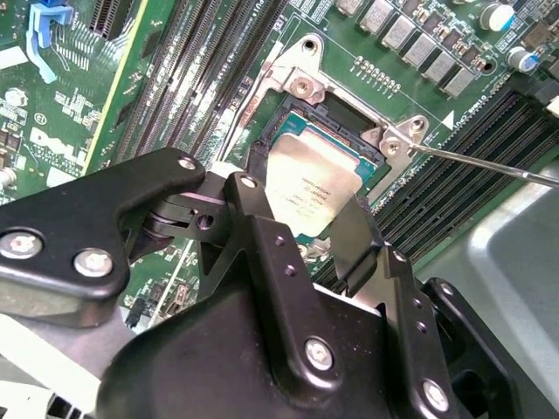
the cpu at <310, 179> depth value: 14.9 centimetres
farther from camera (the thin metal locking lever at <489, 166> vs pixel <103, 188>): The thin metal locking lever at <489, 166>
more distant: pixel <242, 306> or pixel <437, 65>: Pixel <437, 65>
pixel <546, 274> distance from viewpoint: 14.1 centimetres
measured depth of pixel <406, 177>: 16.0 centimetres
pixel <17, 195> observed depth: 17.3 centimetres
